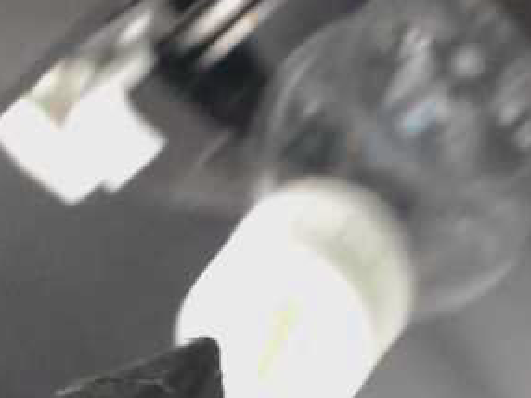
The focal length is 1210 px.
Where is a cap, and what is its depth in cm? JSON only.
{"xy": [297, 302], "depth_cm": 19.0}
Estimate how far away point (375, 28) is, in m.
0.261
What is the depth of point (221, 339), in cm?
19.6
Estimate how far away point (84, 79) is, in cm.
28.8
